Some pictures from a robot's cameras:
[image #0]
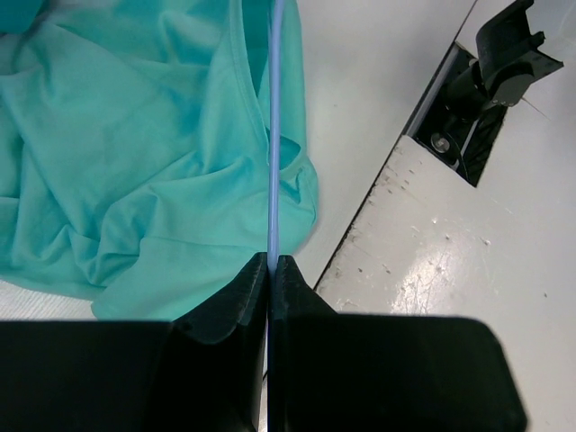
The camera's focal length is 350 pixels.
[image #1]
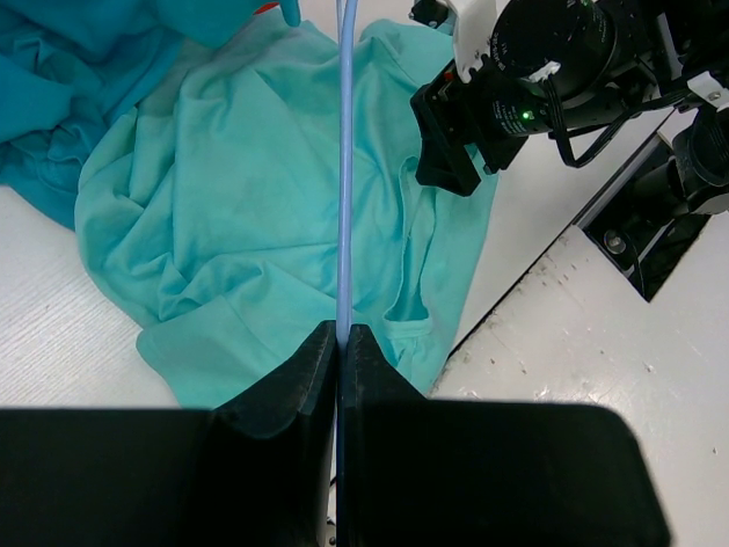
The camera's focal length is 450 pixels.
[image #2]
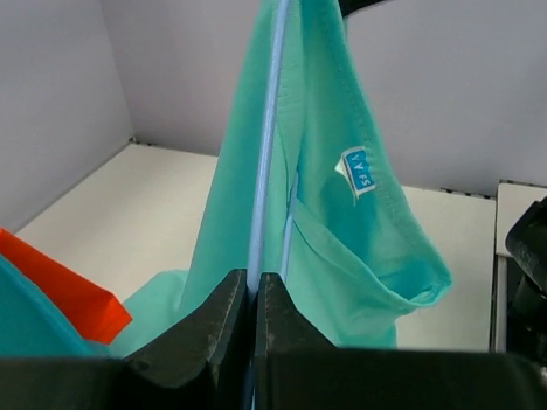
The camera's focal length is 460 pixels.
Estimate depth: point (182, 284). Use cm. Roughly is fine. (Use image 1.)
About 38 cm.
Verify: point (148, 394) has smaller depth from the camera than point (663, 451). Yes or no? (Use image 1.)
Yes.
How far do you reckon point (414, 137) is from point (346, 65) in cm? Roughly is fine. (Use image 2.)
About 58 cm.
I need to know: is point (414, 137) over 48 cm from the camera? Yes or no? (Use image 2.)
Yes.
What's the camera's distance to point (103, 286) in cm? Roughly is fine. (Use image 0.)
About 30 cm.
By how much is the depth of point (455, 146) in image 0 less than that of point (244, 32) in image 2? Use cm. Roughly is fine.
29 cm.
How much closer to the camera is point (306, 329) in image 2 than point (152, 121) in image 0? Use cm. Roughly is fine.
24 cm.
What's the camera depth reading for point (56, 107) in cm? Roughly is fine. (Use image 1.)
About 35 cm.
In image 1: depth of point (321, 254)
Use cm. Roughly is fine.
About 42 cm.
